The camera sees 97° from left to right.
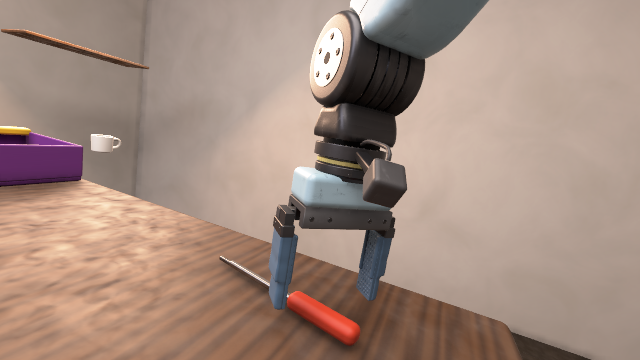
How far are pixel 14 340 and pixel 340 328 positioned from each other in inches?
10.81

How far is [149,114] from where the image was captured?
2563 mm

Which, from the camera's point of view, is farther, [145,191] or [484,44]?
[145,191]

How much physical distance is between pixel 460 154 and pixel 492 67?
49.2 centimetres

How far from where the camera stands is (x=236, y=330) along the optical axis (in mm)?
281

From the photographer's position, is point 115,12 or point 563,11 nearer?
point 563,11

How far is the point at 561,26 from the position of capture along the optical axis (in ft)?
4.649

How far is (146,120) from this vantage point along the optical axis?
258.5cm

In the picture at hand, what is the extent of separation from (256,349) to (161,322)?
3.86 inches

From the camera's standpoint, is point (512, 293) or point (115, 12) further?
point (115, 12)

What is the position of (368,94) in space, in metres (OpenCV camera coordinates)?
(0.041, -0.072, 0.239)

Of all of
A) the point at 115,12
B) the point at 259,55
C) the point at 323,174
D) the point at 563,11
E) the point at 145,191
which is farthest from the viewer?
the point at 145,191

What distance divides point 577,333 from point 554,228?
1.874ft

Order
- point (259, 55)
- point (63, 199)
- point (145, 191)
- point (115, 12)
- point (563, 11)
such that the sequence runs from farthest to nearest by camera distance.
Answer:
point (145, 191), point (115, 12), point (259, 55), point (563, 11), point (63, 199)

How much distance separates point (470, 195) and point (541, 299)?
0.666 m

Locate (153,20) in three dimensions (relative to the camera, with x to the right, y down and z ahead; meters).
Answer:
(-1.440, -1.380, 2.446)

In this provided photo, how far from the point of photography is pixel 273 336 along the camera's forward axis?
28.1 cm

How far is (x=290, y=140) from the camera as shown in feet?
6.713

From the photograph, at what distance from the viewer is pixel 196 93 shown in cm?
233.7

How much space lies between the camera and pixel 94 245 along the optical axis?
0.396 meters

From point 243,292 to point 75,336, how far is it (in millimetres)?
155

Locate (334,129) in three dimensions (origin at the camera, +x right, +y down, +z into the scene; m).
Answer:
(0.013, -0.044, 0.245)

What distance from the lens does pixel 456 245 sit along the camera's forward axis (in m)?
1.688
